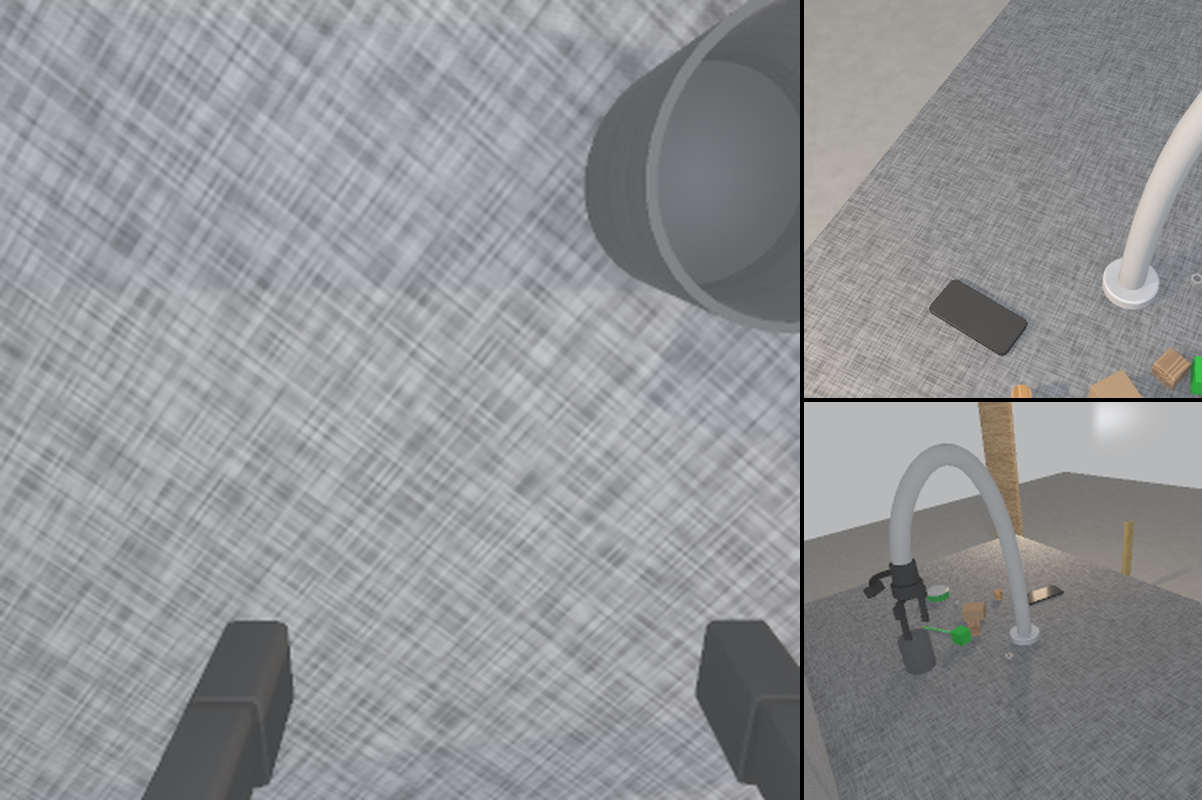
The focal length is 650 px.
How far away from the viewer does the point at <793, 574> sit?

roughly 0.299 meters

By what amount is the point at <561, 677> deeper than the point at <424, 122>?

roughly 0.068 meters

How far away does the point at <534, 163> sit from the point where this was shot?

roughly 0.260 meters

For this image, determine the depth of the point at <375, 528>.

roughly 0.313 meters

